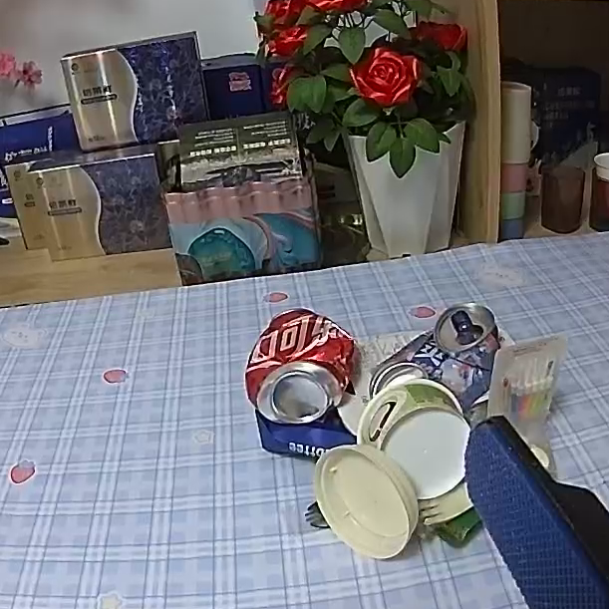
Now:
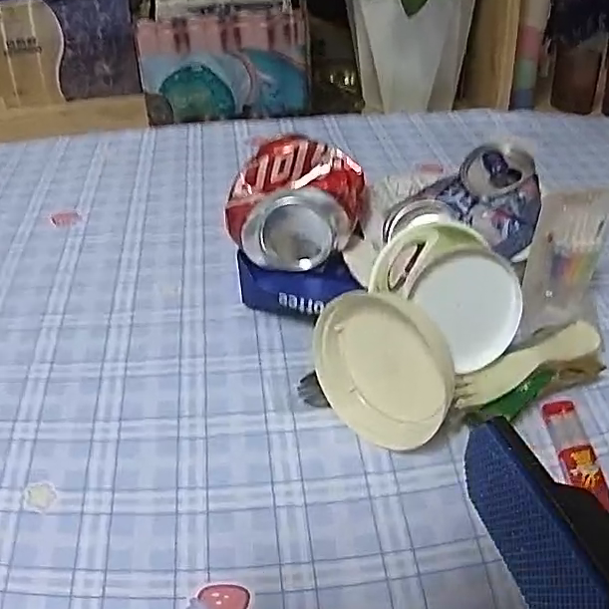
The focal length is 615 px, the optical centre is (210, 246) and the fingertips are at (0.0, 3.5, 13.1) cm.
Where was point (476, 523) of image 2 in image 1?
out of view
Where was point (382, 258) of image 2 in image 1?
[365, 414]
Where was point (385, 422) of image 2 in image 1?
[371, 538]
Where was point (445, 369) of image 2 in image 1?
[410, 503]
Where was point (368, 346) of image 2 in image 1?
[355, 482]
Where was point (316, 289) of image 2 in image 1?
[318, 438]
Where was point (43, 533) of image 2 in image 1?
out of view
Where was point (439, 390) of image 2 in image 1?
[406, 518]
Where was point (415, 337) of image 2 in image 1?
[387, 478]
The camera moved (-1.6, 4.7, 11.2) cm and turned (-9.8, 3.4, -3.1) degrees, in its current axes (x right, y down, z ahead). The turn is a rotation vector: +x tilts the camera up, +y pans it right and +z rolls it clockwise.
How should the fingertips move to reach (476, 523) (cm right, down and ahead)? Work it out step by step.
In image 1: out of view, so can't triangulate
Depth ~ 27.7 cm
Right of the camera ~ 14.0 cm
Down from the camera ~ 14.5 cm
From the fingertips = (right, down, depth) - fingertips = (14.0, 14.5, 27.7) - (0.0, 3.5, 13.1) = (14.0, 11.0, 14.6) cm
Between the fingers? no
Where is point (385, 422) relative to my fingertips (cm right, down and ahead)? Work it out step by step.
In image 1: (371, 538)
Lens distortion: too large to triangulate
Depth ~ 32.3 cm
Right of the camera ~ 9.7 cm
Down from the camera ~ 9.8 cm
From the fingertips = (right, down, depth) - fingertips = (9.7, 9.8, 32.3) - (0.0, 3.5, 13.1) = (9.7, 6.3, 19.2) cm
Between the fingers? no
